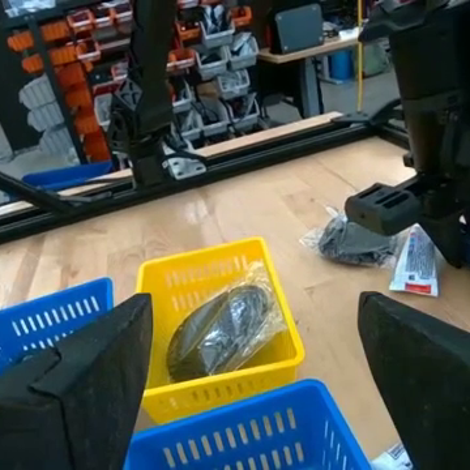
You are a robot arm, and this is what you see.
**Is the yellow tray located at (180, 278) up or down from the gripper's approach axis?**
down

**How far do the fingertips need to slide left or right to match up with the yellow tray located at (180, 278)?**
40 mm left

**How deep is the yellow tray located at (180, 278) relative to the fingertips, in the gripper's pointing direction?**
250 mm

